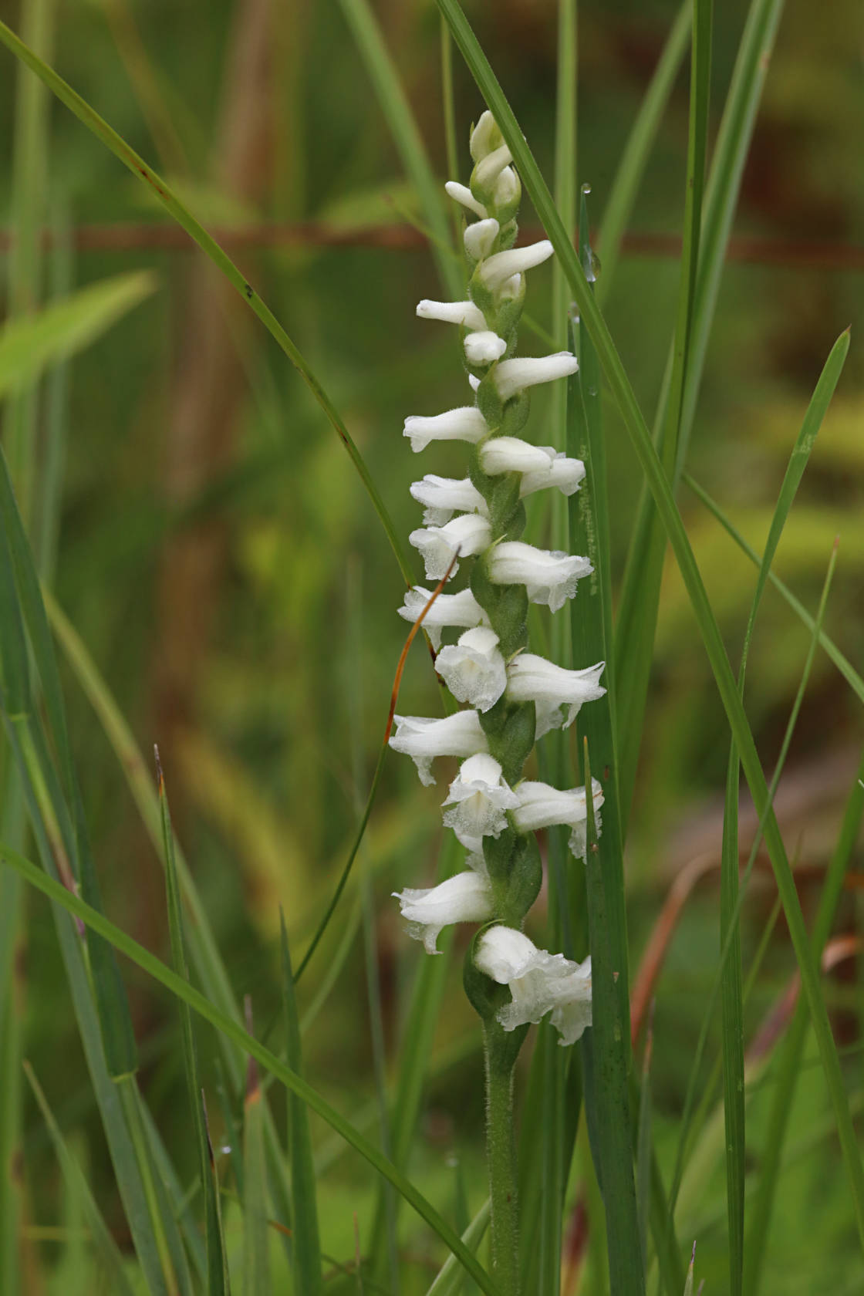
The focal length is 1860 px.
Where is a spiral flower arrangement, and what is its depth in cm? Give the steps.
Location: (500, 630)
Edge pixels: (487, 112), (513, 1051)
Size in the image = sqrt((513 - 487)^2 + (1051 - 112)^2) = 939 px
True size: about 9.5 cm
Depth = focal length * true size / size in the image = 1860 * 9.5 / 939 = 18.8 cm
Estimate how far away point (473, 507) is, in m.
0.191
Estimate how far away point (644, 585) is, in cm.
20.4
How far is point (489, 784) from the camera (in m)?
0.180
